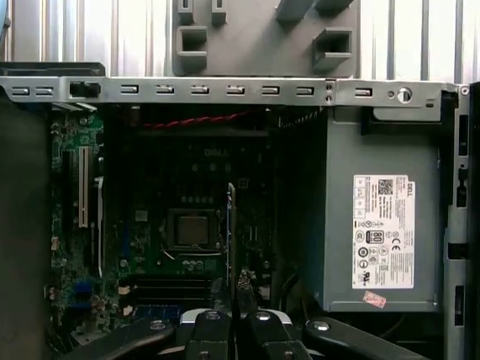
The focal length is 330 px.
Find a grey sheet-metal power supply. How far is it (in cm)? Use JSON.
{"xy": [379, 209], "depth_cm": 22.5}
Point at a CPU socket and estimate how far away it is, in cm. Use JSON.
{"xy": [192, 231], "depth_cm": 36.1}
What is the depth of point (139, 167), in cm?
36.5
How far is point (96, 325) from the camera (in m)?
0.37
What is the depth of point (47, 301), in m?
0.36
